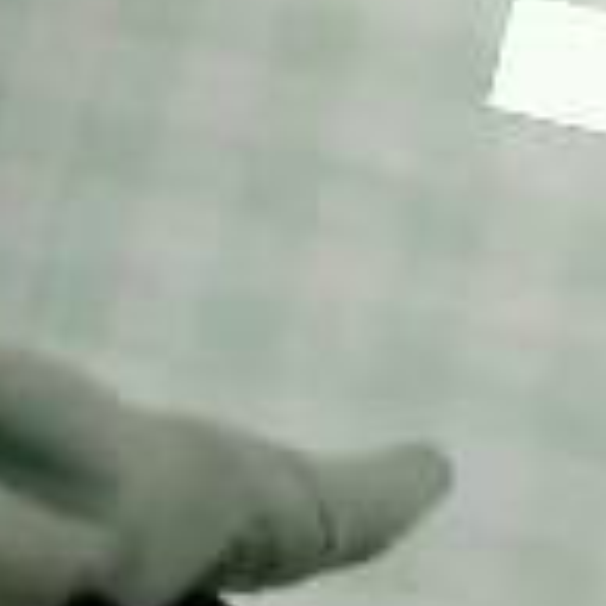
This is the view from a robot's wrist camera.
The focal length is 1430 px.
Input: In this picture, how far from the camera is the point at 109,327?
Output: 64.8 cm
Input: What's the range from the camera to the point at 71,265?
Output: 65.8 cm
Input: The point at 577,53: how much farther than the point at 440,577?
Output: 11.3 cm
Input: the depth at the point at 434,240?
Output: 68.5 cm
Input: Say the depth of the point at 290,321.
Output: 66.1 cm
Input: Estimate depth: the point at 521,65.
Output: 72.8 cm
